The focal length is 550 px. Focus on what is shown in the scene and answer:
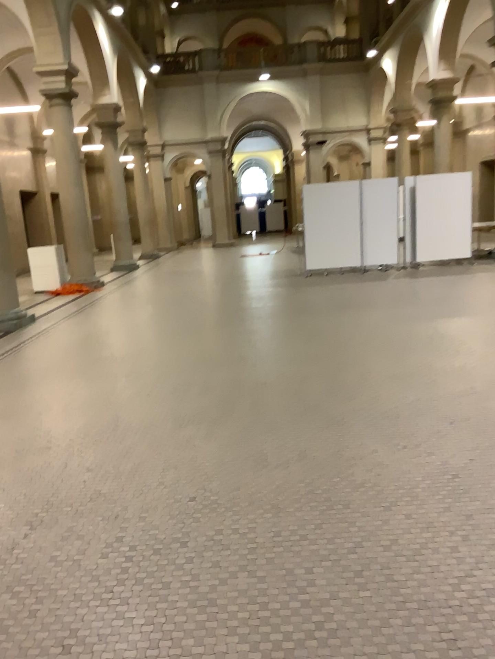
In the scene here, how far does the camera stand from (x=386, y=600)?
2.07m

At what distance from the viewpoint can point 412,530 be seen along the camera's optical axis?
8.16 feet

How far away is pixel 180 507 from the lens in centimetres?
282

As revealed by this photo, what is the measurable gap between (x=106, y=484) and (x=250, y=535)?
1.00 metres

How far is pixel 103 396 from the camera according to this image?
15.2ft

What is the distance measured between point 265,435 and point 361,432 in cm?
62

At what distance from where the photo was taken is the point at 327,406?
4059 mm

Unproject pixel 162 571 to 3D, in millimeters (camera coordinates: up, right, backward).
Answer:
(-1056, -355, -2324)

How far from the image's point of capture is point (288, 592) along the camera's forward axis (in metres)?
2.15

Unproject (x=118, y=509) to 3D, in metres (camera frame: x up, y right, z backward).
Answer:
(-0.97, -0.66, -2.84)

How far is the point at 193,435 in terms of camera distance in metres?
3.71

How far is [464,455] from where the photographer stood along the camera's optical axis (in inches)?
124

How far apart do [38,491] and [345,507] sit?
171cm

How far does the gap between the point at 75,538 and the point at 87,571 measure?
29 centimetres

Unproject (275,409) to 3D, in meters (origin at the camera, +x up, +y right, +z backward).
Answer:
(-0.65, 0.22, -4.08)

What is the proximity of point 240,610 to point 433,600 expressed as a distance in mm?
727

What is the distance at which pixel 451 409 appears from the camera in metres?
3.85
